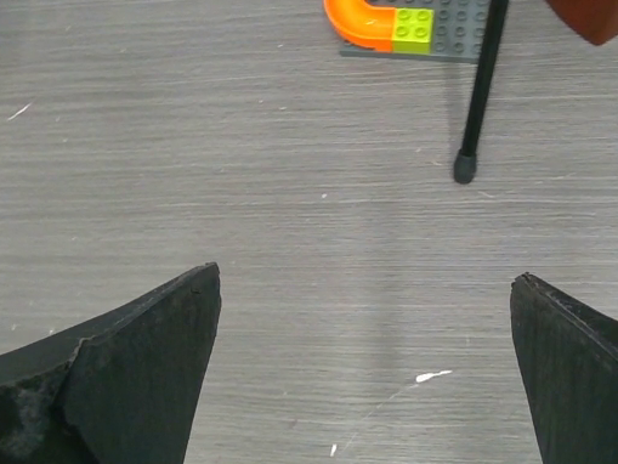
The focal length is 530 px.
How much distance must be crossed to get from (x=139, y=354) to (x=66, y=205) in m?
0.427

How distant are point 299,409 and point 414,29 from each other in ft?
1.042

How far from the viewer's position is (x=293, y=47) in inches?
18.90

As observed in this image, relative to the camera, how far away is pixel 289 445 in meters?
0.394

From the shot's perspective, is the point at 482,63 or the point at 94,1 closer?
the point at 482,63

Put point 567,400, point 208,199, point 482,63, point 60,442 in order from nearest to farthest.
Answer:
point 60,442, point 567,400, point 482,63, point 208,199

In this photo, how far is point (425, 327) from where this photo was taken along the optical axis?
0.392 metres

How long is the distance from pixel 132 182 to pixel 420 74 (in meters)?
0.269

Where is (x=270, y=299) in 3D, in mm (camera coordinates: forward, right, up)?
(425, -29, -53)

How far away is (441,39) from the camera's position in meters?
0.437

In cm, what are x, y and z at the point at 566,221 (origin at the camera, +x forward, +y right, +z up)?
(38.7, 20.0, 0.8)

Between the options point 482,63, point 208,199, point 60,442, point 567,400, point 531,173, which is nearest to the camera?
point 60,442

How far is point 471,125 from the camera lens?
0.375 metres

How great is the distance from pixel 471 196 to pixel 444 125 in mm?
66

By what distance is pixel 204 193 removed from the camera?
46.2 cm

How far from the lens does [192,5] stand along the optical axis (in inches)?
20.35

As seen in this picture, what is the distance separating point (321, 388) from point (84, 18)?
42.6 cm

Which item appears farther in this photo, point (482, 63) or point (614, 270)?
point (614, 270)

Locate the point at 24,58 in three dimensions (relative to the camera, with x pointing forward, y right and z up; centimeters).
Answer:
(54.3, -27.6, 17.0)

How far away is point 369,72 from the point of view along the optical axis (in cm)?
45.7

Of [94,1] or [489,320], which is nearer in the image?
[489,320]

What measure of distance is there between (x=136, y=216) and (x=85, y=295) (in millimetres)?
77

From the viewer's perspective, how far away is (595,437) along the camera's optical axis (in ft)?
0.290
